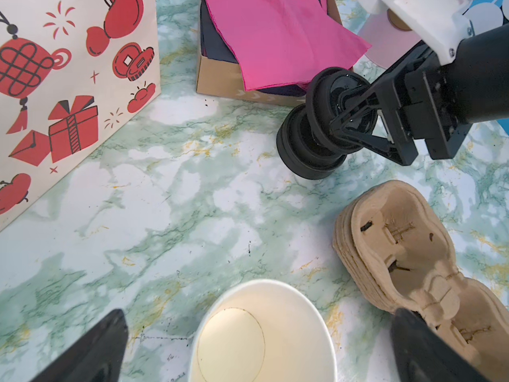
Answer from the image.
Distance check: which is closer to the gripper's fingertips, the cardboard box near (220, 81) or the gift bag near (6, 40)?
gift bag
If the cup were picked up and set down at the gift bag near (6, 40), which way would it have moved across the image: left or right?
left
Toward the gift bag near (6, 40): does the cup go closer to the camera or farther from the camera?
closer
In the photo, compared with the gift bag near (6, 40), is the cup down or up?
down
